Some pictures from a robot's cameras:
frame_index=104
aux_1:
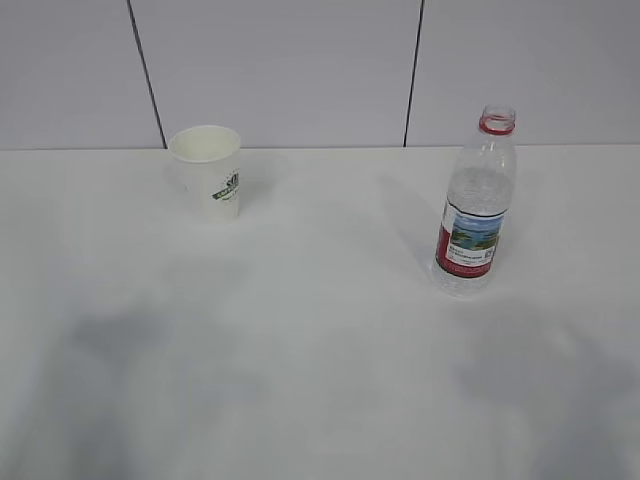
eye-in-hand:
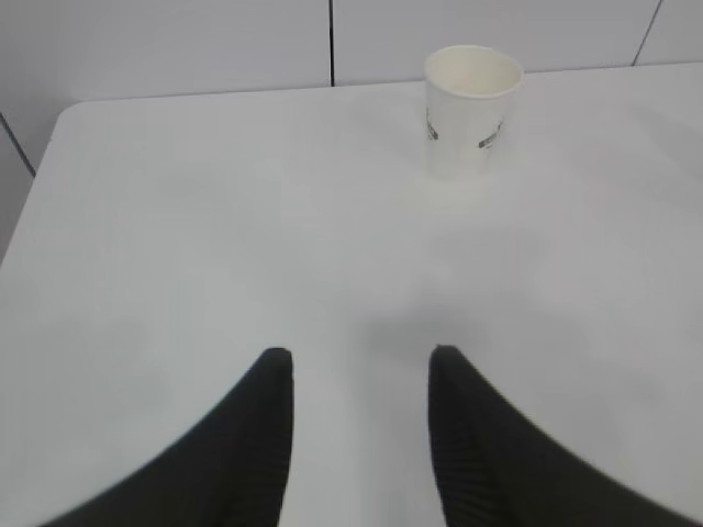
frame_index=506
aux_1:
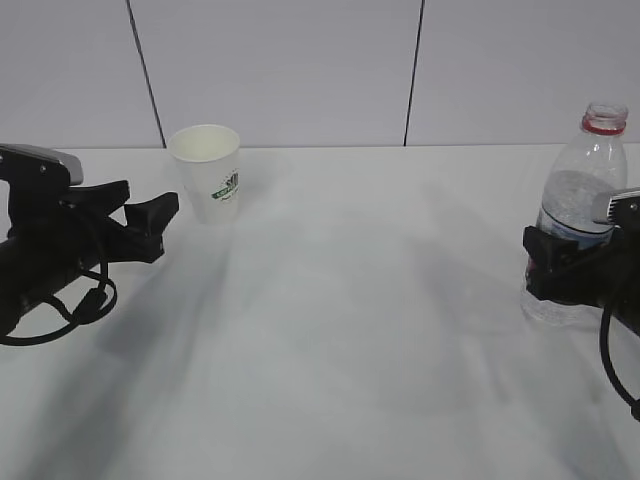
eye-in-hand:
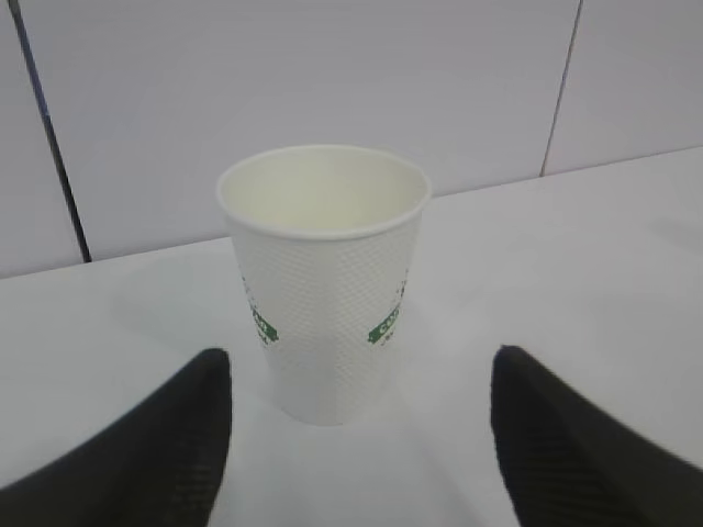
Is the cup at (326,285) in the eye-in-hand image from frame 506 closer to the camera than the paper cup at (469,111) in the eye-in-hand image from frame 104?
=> Yes
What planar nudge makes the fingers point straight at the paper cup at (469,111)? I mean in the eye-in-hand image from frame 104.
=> Right 85 mm, then up 25 mm
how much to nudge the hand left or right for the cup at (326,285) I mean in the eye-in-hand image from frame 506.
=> Left 15 mm
